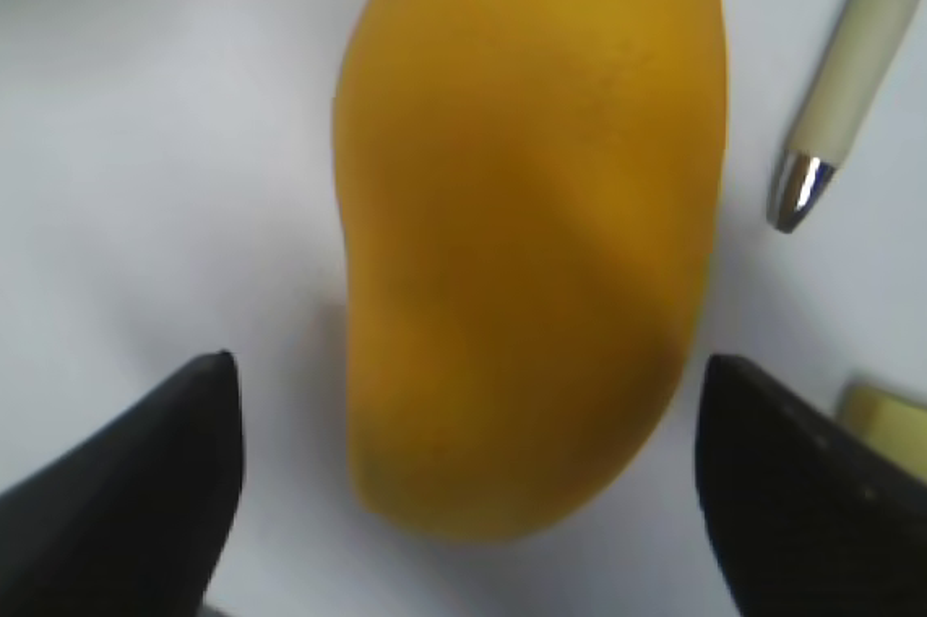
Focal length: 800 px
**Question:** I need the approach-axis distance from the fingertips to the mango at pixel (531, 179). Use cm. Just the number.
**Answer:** 0.8

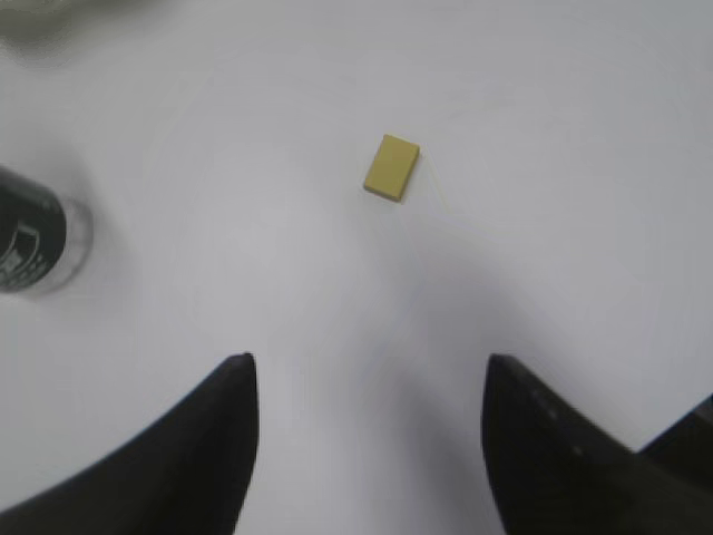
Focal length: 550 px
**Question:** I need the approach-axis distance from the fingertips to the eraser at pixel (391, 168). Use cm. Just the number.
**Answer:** 18.9

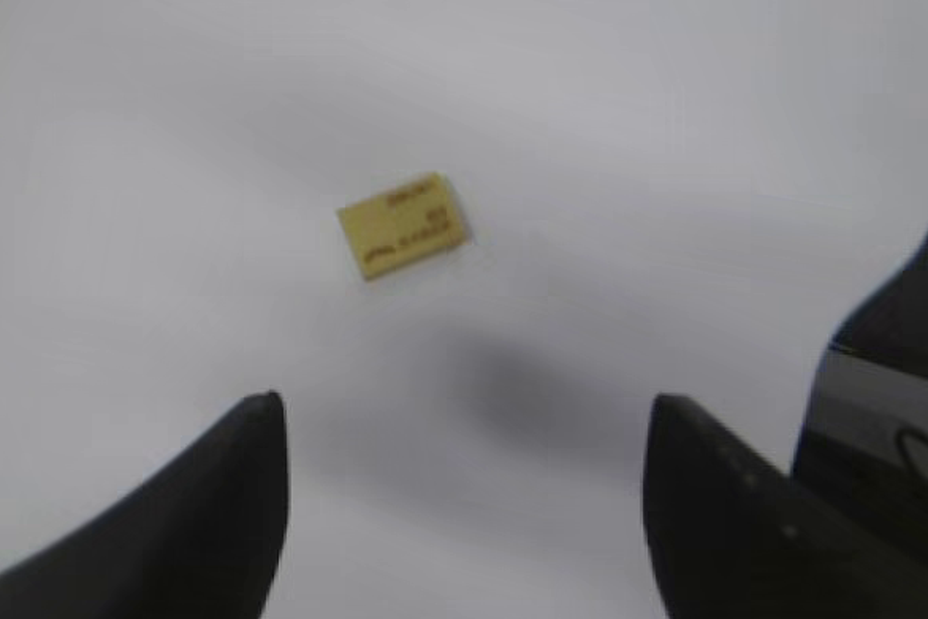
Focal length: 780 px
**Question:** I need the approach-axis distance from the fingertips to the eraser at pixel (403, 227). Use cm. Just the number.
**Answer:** 11.0

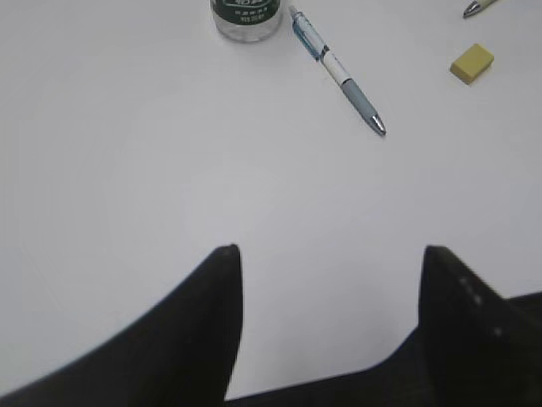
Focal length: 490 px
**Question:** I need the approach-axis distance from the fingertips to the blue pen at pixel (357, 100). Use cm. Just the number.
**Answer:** 28.4

